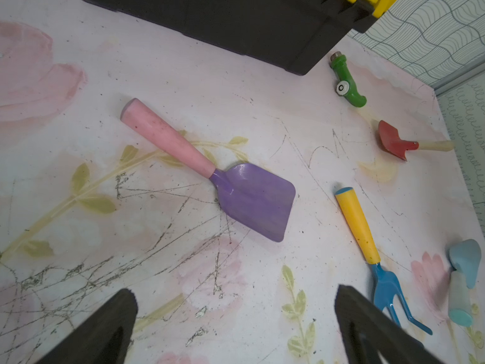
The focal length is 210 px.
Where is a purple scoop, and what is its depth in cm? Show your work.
Position in the image: (255, 193)
Endpoints: (210, 176), (289, 215)
Span in the image = sqrt((289 - 210)**2 + (215 - 176)**2) = 88 px
Physical span ~ 10.0 cm
Depth = focal length * physical span / span in the image = 210 * 10.0 / 88 = 23.9 cm
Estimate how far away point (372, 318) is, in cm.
7.4
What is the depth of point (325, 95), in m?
0.39
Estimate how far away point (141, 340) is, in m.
0.17
